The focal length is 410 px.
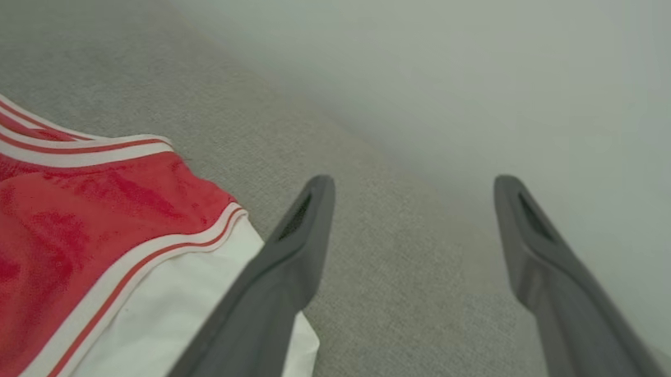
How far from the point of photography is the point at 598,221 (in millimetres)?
466

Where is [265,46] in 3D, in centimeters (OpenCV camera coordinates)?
(-10.7, -22.1, 63.8)

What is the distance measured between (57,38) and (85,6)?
0.240ft

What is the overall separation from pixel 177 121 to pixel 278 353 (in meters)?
0.304

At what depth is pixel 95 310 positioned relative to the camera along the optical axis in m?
0.230

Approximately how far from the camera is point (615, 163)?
41.9 cm

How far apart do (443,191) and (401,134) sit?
105 mm

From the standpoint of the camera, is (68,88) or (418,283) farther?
(68,88)

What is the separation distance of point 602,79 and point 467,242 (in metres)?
0.238

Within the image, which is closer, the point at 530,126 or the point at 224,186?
the point at 224,186

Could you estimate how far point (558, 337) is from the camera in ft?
0.214

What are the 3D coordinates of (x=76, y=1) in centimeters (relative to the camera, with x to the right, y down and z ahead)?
(-25.4, -18.6, 42.7)

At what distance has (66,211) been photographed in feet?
0.822

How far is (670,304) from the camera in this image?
1.515ft

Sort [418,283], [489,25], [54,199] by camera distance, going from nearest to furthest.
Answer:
1. [54,199]
2. [418,283]
3. [489,25]

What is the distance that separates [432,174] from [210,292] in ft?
1.291

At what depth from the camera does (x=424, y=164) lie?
1.883 ft

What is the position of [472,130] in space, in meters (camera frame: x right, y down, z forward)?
(0.178, -0.077, 0.505)

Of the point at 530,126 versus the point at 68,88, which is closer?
the point at 68,88

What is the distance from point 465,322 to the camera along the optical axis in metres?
0.294

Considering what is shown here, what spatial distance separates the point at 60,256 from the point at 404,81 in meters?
0.413

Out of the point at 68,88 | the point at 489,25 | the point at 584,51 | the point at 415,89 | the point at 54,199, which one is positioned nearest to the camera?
the point at 54,199

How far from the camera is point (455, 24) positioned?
45.0cm
